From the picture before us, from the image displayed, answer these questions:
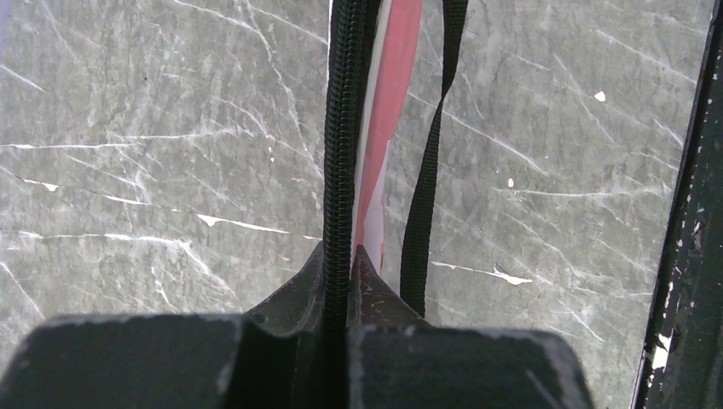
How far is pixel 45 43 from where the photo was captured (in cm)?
40.6

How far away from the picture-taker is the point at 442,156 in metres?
0.34

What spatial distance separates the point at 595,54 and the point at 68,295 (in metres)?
0.59

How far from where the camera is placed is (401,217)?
34.8cm

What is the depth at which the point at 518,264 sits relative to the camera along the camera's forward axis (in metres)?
0.33

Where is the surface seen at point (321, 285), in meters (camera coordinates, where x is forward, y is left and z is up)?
(0.098, 0.010, -0.021)

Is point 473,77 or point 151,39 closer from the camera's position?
point 473,77

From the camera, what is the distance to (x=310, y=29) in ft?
1.18

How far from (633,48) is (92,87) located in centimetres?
53.6

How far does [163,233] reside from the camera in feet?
1.26

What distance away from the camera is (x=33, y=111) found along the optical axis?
40.9 centimetres

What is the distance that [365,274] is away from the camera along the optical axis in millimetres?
107

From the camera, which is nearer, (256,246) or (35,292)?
(256,246)

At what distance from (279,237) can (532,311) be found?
24.7cm

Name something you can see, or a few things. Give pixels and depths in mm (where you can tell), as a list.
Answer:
- pink bag (394, 77)
- strap (430, 153): 341 mm

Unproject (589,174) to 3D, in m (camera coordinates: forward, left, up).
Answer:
(0.322, -0.202, 0.029)

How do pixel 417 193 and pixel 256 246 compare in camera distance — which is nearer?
pixel 417 193

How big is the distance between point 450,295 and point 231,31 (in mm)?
340
